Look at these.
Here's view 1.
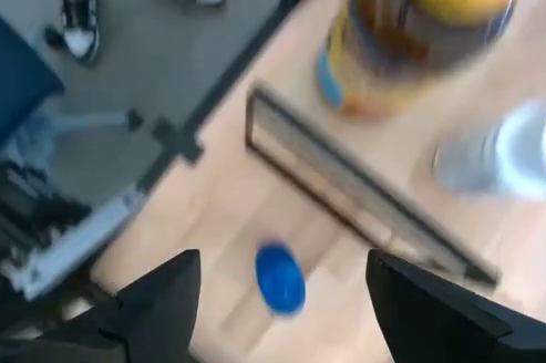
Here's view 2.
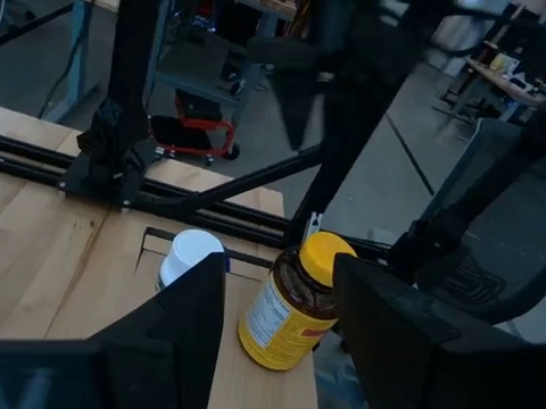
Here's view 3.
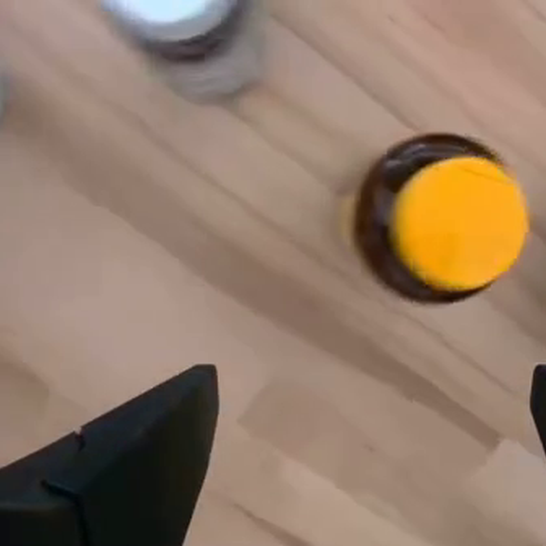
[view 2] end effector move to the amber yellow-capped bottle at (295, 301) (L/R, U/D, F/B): Right by 26 mm, down by 116 mm and forward by 156 mm
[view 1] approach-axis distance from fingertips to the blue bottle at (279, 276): 171 mm
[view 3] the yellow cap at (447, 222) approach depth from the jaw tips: 90 mm
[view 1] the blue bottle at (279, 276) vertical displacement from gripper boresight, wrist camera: Down by 113 mm
